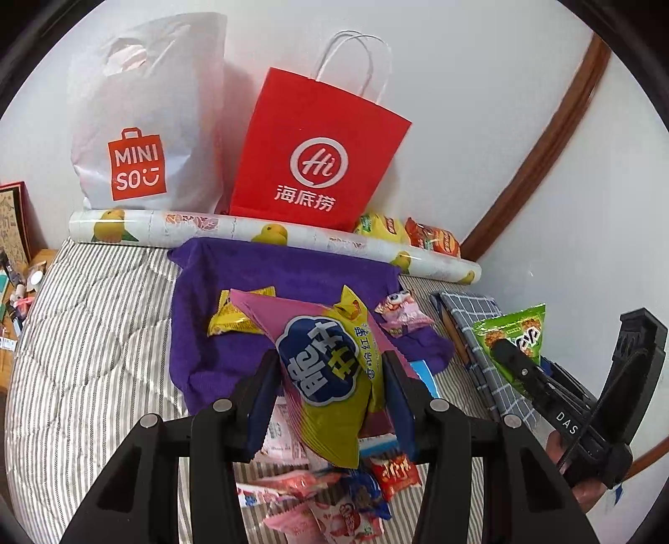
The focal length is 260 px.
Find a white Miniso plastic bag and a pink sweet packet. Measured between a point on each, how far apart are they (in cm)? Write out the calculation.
White Miniso plastic bag: pixel (146, 125), depth ≈ 20.1 cm
Pink sweet packet: pixel (399, 314), depth ≈ 36.1 cm
Gap across the image ≈ 39.5 cm
Depth gap = 36.1 − 20.1 = 16.0 cm
Total distance = √(gap across the image² + depth gap²) = √(39.5² + 16.0²) = 42.6 cm
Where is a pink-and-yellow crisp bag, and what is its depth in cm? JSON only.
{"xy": [322, 376], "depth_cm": 9.9}
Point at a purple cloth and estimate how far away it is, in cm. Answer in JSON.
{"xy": [259, 271], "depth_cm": 36.1}
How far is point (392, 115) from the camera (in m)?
0.305
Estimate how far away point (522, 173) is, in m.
0.525
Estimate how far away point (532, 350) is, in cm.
16.1
